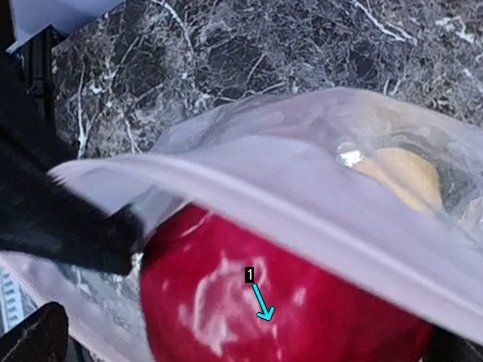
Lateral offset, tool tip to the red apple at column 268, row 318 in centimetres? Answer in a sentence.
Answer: The sideways correction needed to align the end effector with the red apple at column 268, row 318 is 0.4 cm to the right.
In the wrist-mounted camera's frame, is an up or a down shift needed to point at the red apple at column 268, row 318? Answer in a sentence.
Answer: Pointing the TCP at the red apple at column 268, row 318 means moving it in the image up.
